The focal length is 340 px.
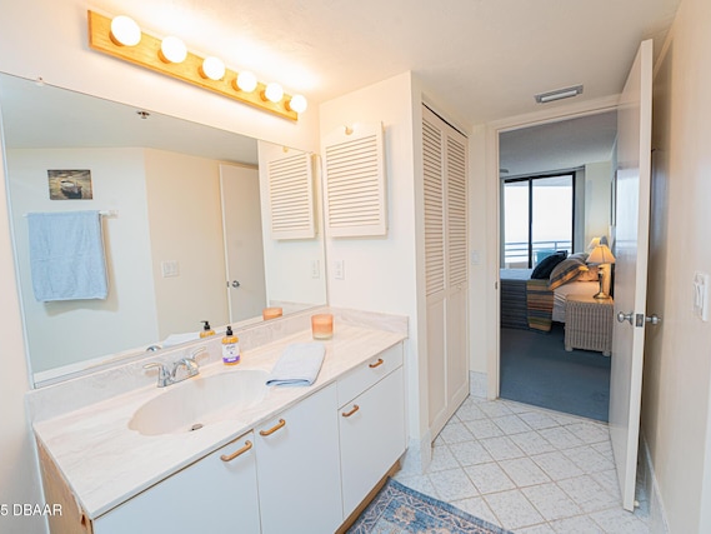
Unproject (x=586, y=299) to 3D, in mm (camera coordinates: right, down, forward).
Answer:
(2417, 340, 3456)

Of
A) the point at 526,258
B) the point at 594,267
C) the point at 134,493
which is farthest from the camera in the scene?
the point at 526,258

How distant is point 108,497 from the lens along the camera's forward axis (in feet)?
2.45

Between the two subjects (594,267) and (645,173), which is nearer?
(645,173)

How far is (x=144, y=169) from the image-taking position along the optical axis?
139 cm

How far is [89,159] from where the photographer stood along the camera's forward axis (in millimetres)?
1225

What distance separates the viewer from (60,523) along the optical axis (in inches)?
38.0

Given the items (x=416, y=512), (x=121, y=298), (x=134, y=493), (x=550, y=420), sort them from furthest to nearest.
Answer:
(x=550, y=420)
(x=416, y=512)
(x=121, y=298)
(x=134, y=493)

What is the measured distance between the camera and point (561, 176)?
6.53 metres

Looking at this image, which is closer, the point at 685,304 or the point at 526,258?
the point at 685,304

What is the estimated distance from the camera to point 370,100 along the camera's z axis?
1.84 meters

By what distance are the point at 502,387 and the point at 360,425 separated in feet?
5.98

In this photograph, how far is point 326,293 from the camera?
2.11 meters

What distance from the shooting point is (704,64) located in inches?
38.1

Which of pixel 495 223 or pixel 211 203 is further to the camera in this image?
pixel 495 223

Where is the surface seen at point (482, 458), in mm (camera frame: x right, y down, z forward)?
(751, 1124, 1958)

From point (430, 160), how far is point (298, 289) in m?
1.09

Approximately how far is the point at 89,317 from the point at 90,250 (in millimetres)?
239

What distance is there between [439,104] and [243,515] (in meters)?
2.20

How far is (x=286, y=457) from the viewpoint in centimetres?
115

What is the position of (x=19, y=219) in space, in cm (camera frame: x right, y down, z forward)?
(-102, -14, 104)

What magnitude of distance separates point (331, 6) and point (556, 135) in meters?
3.67

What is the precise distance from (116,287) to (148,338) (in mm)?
231
